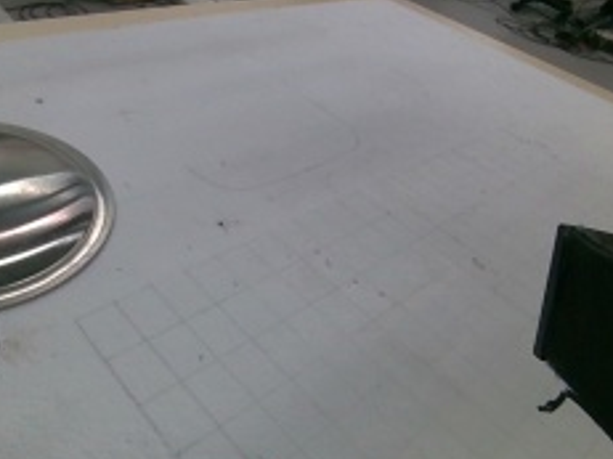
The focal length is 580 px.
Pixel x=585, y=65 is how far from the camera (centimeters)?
Roughly 304.2 cm from the viewpoint.
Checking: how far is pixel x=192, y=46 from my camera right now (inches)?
The camera is 19.0 in from pixel x=192, y=46.
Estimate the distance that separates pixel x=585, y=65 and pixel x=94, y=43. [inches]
~121.2 in
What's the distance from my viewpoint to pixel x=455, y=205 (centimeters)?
Depth: 39.0 cm.
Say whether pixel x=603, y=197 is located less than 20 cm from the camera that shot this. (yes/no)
no
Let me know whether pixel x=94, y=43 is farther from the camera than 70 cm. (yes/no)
no
